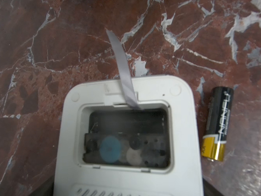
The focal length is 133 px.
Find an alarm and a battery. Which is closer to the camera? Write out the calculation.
Alarm: at (128, 185), depth ≈ 7.0 cm
Battery: at (219, 122), depth ≈ 9.0 cm
Compare the depths: 7.0 < 9.0
Closer: alarm
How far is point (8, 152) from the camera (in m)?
0.15
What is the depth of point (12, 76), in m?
0.17
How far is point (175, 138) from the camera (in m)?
0.07
